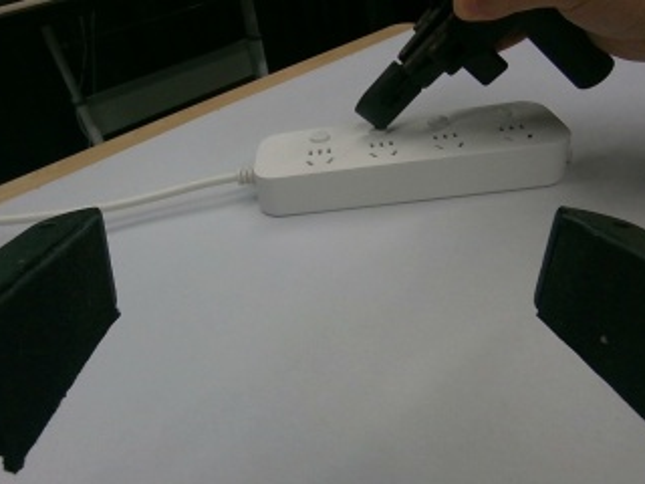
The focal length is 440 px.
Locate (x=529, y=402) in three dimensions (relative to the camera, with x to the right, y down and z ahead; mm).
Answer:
(82, 64, 180)

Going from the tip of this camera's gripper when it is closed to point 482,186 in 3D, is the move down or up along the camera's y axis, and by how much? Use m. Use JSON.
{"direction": "up", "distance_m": 0.038}

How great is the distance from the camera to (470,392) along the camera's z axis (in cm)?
18.7

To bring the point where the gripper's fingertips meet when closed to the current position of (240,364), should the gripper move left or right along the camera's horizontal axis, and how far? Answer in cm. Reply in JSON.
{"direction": "left", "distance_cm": 4.2}

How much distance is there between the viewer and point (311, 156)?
304 mm

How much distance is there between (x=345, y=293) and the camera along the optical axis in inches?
9.48

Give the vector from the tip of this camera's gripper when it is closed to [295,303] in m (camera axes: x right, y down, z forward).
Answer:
(-0.017, 0.032, 0.128)

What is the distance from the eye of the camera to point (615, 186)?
285mm

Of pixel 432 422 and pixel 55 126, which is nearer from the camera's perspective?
pixel 432 422

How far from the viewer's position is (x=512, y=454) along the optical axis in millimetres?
166

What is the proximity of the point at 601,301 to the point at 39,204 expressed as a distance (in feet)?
1.391

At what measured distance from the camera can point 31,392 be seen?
6.3 cm

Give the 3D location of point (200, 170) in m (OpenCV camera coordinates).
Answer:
(-0.108, -0.063, 0.380)

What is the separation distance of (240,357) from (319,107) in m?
0.314

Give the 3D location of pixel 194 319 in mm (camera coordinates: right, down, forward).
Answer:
(-72, 43, 239)

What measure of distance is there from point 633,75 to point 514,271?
297 mm

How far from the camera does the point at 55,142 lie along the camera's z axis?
66.82 inches

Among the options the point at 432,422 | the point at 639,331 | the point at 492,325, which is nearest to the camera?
the point at 639,331

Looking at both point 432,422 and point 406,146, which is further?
point 406,146

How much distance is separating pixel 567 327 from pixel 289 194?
223 millimetres

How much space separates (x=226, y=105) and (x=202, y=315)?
35.2 cm

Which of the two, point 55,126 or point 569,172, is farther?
point 55,126

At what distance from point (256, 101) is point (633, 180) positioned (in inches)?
14.45

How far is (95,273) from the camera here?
0.267 ft

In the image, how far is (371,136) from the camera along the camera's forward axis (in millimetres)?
316

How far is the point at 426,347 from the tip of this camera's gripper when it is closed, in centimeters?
11.6

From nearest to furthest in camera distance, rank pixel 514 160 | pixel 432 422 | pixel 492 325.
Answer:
pixel 432 422, pixel 492 325, pixel 514 160
